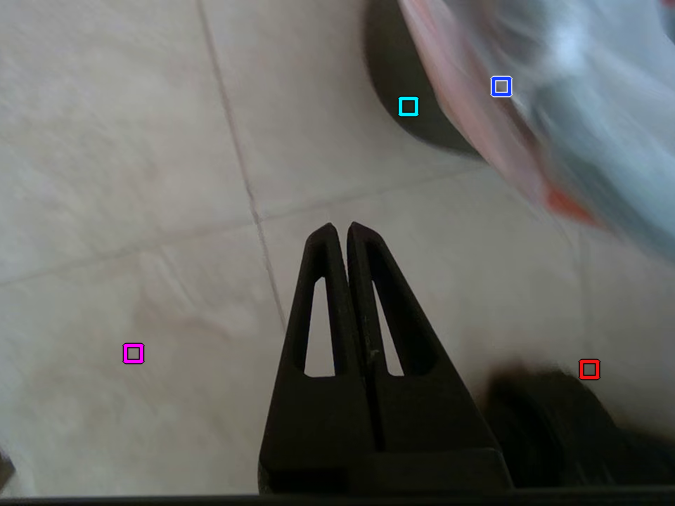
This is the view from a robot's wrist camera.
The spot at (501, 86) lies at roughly 13.7 cm from the camera.
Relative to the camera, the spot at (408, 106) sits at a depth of 40.3 cm.
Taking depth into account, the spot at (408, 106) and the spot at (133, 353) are 33.6 cm apart.
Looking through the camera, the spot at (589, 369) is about 51.0 cm away.
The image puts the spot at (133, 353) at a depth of 41.7 cm.
